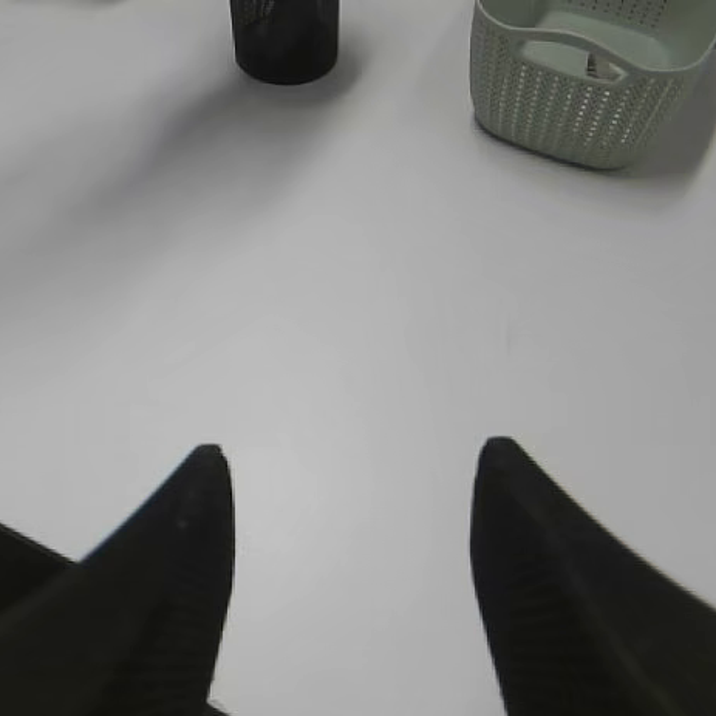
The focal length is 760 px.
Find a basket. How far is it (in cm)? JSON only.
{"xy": [569, 110], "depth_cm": 47.8}
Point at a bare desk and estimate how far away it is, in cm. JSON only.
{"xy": [362, 308], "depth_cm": 43.9}
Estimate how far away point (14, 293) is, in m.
0.43
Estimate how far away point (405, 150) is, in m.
0.52
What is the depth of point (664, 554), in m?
0.36
